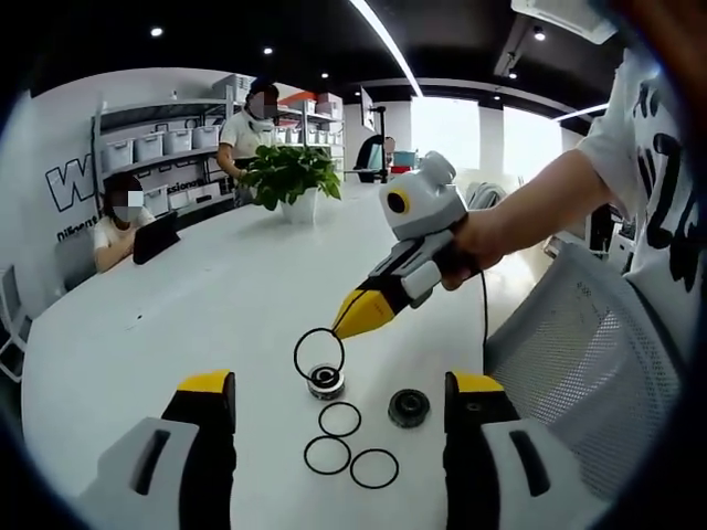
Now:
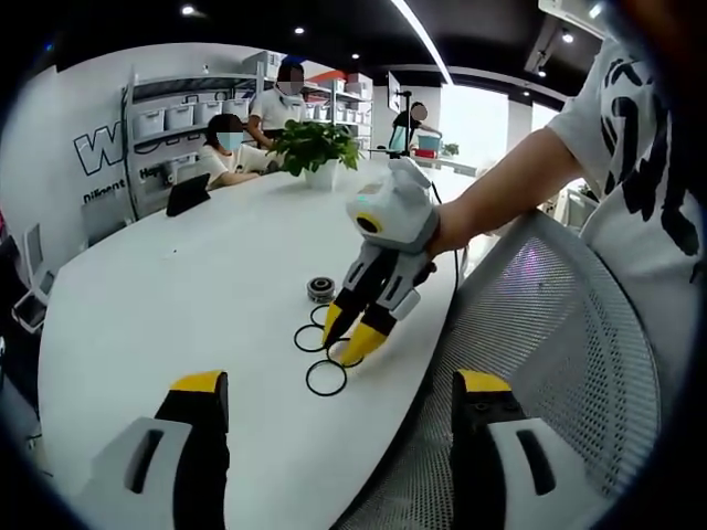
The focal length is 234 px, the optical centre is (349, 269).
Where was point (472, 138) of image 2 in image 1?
[446, 150]
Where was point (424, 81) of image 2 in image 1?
[394, 95]
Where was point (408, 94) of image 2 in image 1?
[382, 109]
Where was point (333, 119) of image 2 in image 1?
[305, 142]
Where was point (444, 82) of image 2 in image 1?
[414, 94]
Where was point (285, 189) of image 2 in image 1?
[261, 225]
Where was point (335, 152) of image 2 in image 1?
[313, 180]
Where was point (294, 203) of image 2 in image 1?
[272, 243]
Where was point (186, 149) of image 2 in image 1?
[157, 182]
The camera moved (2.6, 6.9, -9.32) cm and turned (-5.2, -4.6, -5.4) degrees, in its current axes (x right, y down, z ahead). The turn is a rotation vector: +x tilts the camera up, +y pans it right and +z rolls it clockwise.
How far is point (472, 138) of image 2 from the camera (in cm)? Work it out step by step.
In image 1: (446, 150)
Lens distortion: too large to triangulate
Estimated depth ≈ 413.9 cm
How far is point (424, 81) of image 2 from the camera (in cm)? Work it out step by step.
In image 1: (394, 95)
Lens distortion: too large to triangulate
Estimated depth ≈ 397.2 cm
